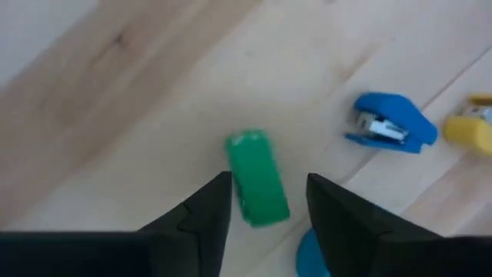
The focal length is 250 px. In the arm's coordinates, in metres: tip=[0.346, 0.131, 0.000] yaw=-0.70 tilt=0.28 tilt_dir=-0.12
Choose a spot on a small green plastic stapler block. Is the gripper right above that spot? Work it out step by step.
Small green plastic stapler block: at (257, 187)
Going straight down, the gripper lands at: (271, 183)
Error right in the picture ~ -0.008 m
Error up in the picture ~ 0.002 m
Picture right, in the arm's axes = (cos(yaw), sin(yaw)) = (cos(-0.70), sin(-0.70)) = (0.765, -0.644)
Picture up, in the arm's axes = (-sin(yaw), cos(yaw)) = (0.644, 0.765)
Move = error right * picture right + error up * picture up = -0.008 * (0.765, -0.644) + 0.002 * (0.644, 0.765) = (-0.005, 0.007) m
Target = tip + move = (0.346, 0.131) + (-0.005, 0.007) = (0.341, 0.138) m
Length of the move = sqrt((-0.005)**2 + 0.007**2) = 0.009 m
Lined up (within 0.02 m)? 0.009 < 0.02, so yes
